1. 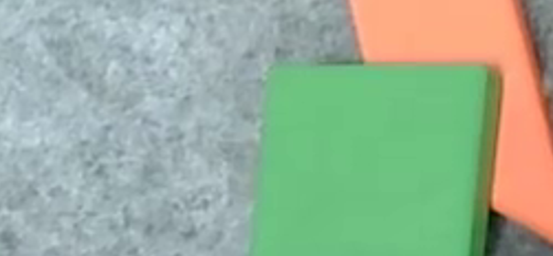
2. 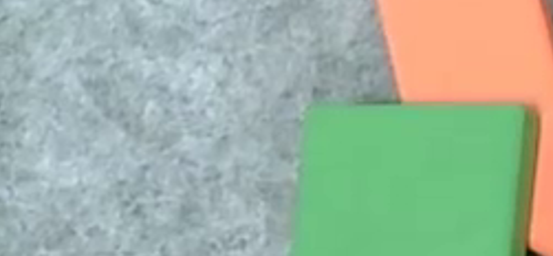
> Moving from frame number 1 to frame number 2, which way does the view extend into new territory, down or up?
up
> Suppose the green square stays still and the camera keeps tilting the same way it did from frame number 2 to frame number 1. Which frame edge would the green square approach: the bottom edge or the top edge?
the top edge
